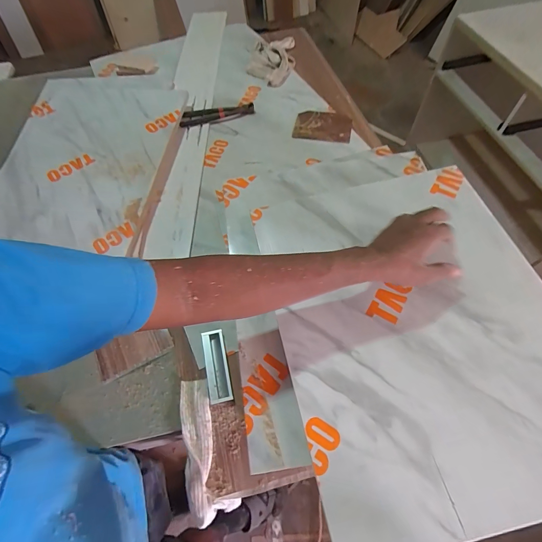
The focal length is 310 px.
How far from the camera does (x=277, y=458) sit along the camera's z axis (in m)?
0.389

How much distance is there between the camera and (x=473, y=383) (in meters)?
0.406

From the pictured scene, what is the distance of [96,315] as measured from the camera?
268mm

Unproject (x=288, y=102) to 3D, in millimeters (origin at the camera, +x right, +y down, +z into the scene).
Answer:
(54, -533, 986)

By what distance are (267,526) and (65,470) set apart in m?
1.117

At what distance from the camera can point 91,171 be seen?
0.800 metres

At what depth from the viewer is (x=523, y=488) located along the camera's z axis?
0.347m

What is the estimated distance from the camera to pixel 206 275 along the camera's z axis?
1.149ft

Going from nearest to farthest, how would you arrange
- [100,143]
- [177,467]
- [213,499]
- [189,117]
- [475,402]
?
[475,402]
[213,499]
[100,143]
[189,117]
[177,467]

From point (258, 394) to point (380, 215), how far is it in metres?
0.354

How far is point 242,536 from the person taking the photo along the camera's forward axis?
3.643 feet

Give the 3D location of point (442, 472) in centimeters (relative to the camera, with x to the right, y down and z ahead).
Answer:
(19.8, 23.3, 36.1)

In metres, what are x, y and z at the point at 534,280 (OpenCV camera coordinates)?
(0.409, 0.016, 0.486)

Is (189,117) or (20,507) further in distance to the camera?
(189,117)

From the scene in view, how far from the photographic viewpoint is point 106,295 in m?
0.268

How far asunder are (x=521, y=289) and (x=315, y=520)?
43.70 inches

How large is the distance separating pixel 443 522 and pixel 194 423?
370mm

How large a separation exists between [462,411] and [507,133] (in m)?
1.477

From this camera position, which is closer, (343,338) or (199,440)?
(343,338)

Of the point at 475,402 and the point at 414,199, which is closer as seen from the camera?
the point at 475,402

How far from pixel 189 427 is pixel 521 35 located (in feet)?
6.697

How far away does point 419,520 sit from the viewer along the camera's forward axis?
338 mm

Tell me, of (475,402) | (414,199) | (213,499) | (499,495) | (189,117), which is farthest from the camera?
(189,117)
